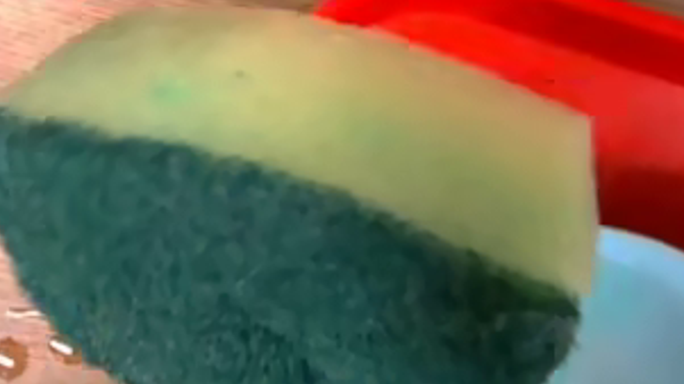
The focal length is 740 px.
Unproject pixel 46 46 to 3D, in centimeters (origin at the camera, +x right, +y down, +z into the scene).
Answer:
(-8.5, -4.2, 20.5)

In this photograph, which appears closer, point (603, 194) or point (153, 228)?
point (153, 228)

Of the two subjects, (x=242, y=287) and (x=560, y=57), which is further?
(x=560, y=57)

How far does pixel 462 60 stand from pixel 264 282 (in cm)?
15.4

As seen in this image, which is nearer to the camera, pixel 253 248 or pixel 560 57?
pixel 253 248

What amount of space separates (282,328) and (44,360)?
188 mm

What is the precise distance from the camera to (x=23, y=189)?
0.239 ft

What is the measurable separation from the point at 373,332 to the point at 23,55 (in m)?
0.172

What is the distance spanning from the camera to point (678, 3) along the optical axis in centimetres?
21.6

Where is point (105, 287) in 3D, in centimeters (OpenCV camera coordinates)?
(-2.4, 1.0, 7.3)

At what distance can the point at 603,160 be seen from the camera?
0.224m

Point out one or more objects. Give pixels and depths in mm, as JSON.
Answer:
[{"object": "sponge", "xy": [287, 280], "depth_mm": 71}]

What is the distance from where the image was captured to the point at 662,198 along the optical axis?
229mm

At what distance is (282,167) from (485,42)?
15.3cm

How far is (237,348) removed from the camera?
73mm

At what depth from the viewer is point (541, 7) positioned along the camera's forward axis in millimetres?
203

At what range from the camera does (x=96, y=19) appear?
8.05 inches

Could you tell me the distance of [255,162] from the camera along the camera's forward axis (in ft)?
0.230
